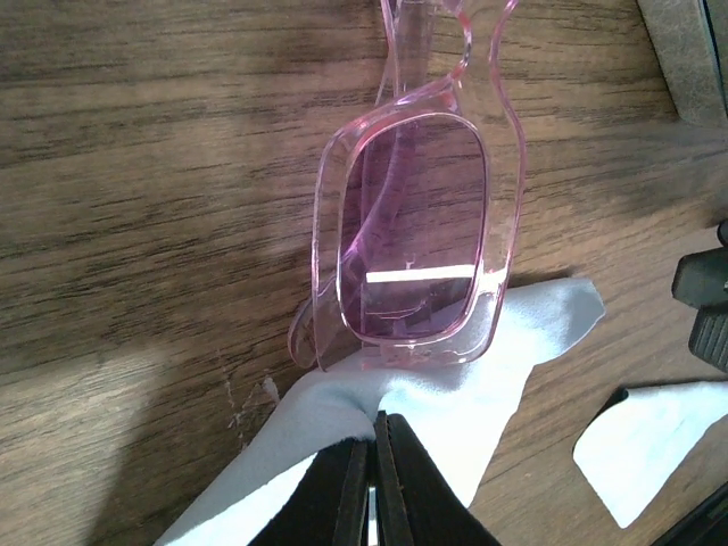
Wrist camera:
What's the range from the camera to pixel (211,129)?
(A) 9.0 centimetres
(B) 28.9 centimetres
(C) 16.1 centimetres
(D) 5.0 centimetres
A
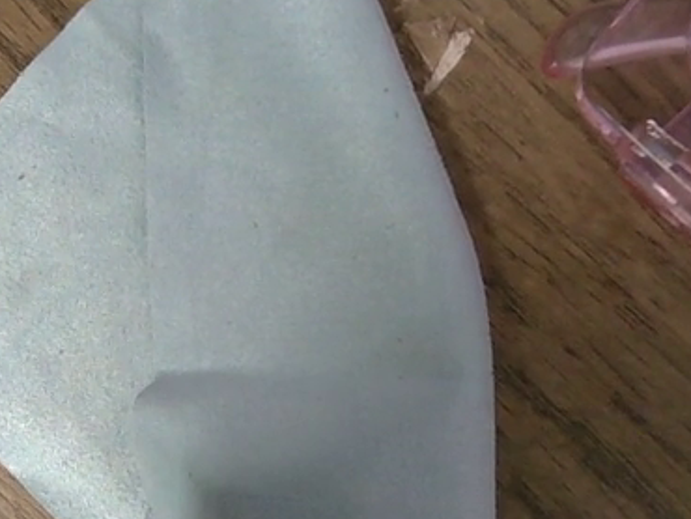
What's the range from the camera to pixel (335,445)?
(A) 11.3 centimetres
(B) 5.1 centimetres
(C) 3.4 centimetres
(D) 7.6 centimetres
A
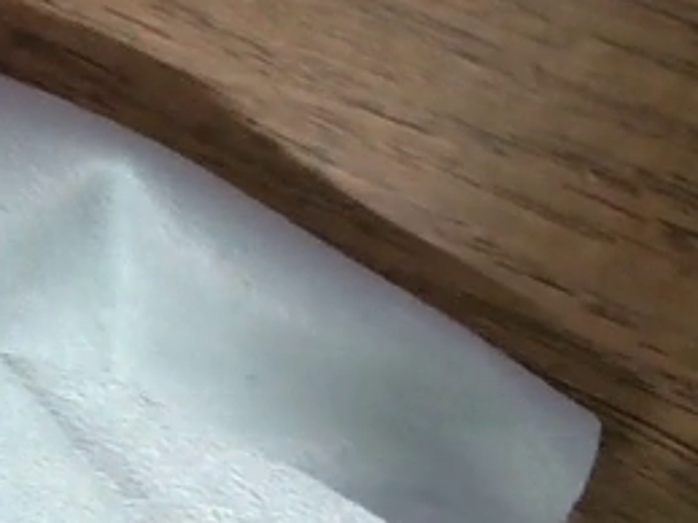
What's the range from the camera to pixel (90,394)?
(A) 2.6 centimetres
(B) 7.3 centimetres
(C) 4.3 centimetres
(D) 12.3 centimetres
D
